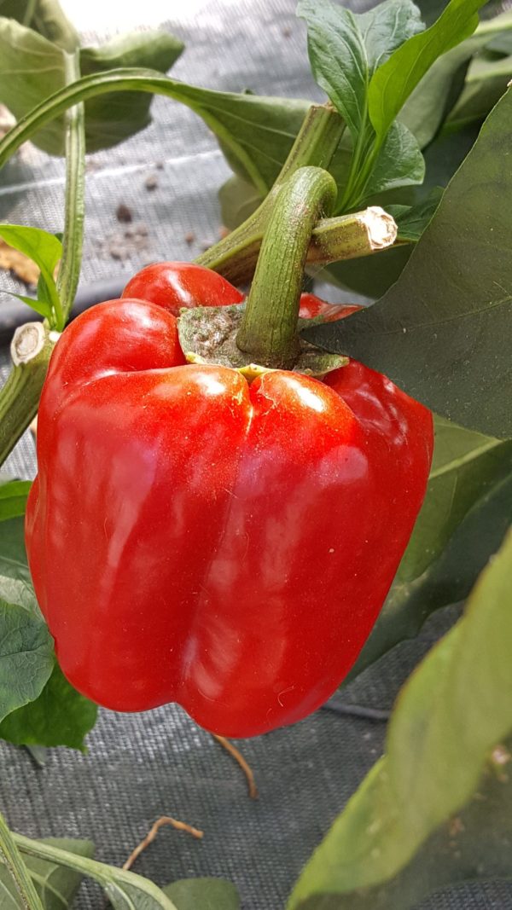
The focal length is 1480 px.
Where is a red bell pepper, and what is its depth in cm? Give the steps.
Pixel: (216, 520)
Edge pixels: (55, 350), (347, 669)
Span in the image = √((347 − 55)² + (669 − 350)²) = 432 px
Physical span ≈ 9.2 cm
Distance = focal length × physical span / span in the image = 1480 × 9.2 / 432 = 31.5 cm
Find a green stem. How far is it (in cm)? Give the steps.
Pixel: (72, 195)
Edge pixels: (62, 327), (76, 51)
Span in the image = √((76 − 62)² + (327 − 51)²) = 276 px
Physical span ≈ 7.2 cm
Distance = focal length × physical span / span in the image = 1480 × 7.2 / 276 = 38.6 cm
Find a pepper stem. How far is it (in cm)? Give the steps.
Pixel: (284, 269)
Edge pixels: (260, 362), (310, 167)
Span in the image = √((310 − 260)² + (362 − 167)²) = 201 px
Physical span ≈ 4.4 cm
Distance = focal length × physical span / span in the image = 1480 × 4.4 / 201 = 32.4 cm
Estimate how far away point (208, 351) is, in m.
0.33
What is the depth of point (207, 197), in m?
0.56
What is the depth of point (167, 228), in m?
0.54
